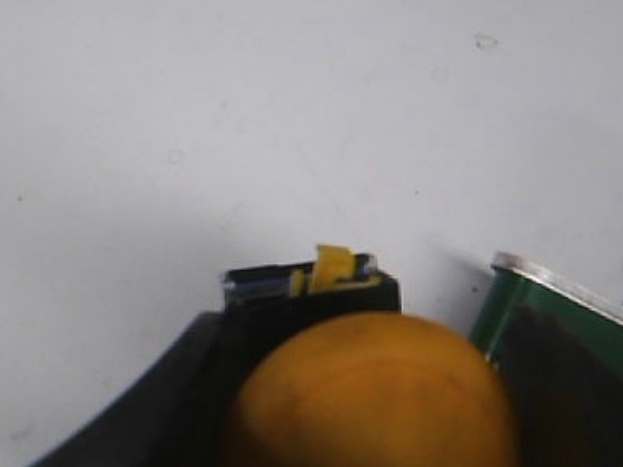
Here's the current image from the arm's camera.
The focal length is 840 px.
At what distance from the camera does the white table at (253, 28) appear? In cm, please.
31.9

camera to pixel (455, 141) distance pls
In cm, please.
32.3

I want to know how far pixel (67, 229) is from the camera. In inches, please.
12.1

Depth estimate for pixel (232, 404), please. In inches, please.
4.4

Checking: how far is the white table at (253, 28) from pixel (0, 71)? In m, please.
0.091

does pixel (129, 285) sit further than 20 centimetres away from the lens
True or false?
True

